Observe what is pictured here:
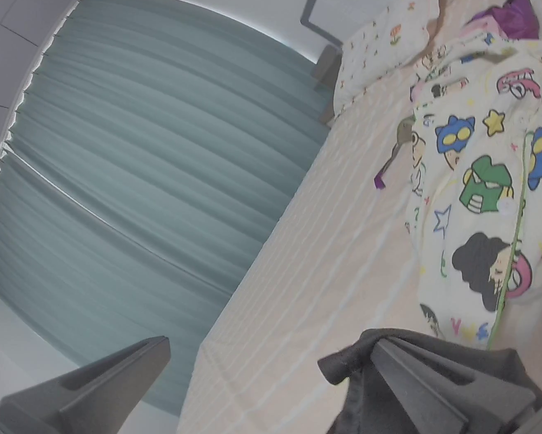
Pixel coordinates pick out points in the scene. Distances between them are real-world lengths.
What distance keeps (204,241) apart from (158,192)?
0.455 metres

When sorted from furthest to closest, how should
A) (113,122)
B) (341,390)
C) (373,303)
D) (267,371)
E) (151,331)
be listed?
(151,331) → (113,122) → (267,371) → (373,303) → (341,390)

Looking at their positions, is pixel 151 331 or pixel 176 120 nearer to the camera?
pixel 176 120

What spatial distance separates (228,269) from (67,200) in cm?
136.5

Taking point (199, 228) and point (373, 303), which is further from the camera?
point (199, 228)

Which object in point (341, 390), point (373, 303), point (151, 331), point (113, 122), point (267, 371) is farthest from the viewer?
point (151, 331)

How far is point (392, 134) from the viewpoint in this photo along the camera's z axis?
436 mm

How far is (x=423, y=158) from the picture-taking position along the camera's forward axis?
189mm

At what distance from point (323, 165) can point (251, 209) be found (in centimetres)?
66.4

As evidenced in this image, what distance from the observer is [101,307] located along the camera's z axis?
134.1 centimetres

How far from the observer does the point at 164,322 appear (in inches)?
56.75

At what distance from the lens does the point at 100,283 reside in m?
1.327

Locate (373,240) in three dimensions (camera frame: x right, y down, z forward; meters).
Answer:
(0.167, 0.036, 0.327)

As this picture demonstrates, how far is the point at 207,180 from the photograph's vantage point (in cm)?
135.5

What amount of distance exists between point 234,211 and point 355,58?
109.4cm

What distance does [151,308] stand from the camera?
4.643 ft

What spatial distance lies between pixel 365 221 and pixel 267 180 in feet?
3.524

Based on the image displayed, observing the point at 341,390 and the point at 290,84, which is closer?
the point at 341,390

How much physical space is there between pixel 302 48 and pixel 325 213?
1418 millimetres

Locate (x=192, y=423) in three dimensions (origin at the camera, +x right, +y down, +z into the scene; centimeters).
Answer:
(-26.9, 71.7, 51.6)

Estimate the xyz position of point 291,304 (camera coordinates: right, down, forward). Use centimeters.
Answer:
(4.8, 19.9, 46.6)

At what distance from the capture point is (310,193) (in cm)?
82.8

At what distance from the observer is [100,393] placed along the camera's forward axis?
0.124 ft
